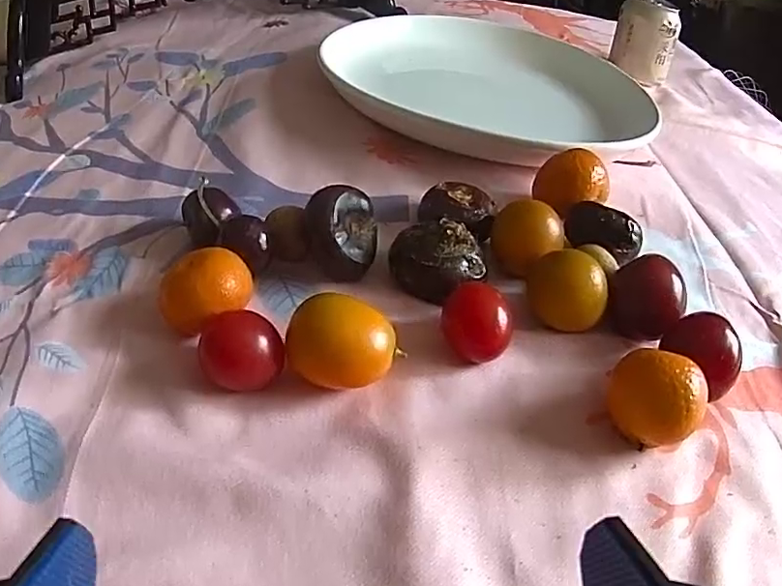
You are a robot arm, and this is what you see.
**How wide is the red tomato at (x=478, y=320) from the gripper's point of view in centimetres? Tell me briefly.**
The breadth of the red tomato at (x=478, y=320) is about 3.0cm.

**Nearer to camera: the red tomato at (x=478, y=320), or the drink can? Answer in a sentence.**
For the red tomato at (x=478, y=320) versus the drink can, closer to the camera is the red tomato.

**Estimate the real-world distance between the drink can at (x=650, y=23) and the white plate at (x=462, y=84). Report lengths in centimetres. Answer in a sentence.**
As the crow flies, the drink can at (x=650, y=23) to the white plate at (x=462, y=84) is 23.3cm.

